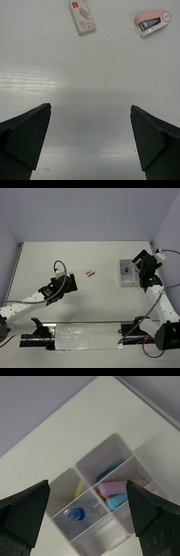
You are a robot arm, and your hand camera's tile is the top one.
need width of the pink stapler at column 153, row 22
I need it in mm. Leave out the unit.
39
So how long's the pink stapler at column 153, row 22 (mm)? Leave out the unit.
58
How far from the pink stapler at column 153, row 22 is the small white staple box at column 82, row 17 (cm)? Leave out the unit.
13.4
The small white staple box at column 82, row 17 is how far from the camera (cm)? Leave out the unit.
24.8
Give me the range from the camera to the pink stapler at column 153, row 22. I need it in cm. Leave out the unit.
27.4
